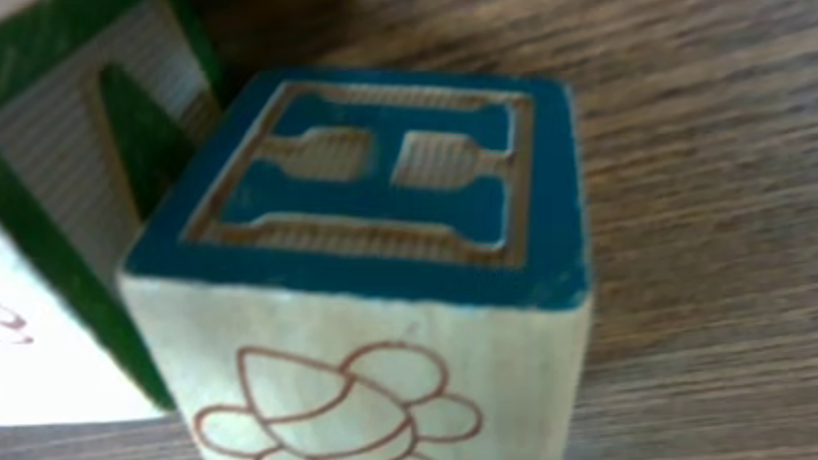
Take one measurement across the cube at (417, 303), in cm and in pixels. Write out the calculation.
Physical size ≈ 2.9 cm
Endpoints: (122, 288), (589, 312)
Size in the image = sqrt((589 - 122)^2 + (312 - 288)^2) = 468 px
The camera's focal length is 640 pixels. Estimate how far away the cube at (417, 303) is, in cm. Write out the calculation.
Depth = focal length * physical size / size in the image = 640 * 2.9 / 468 = 4.0 cm
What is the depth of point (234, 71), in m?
0.063
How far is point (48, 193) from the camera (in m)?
0.040
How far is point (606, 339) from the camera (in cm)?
8.2
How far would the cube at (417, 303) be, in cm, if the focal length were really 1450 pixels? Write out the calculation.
Depth = focal length * physical size / size in the image = 1450 * 2.9 / 468 = 9.0 cm
